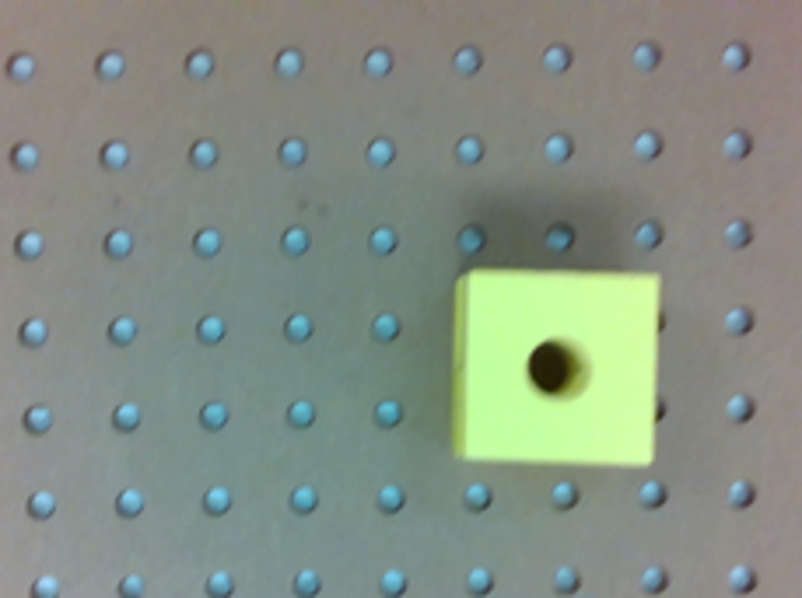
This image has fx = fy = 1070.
[INFO] the yellow cube width estimate: 51 millimeters
[INFO] the yellow cube camera range: 295 millimeters
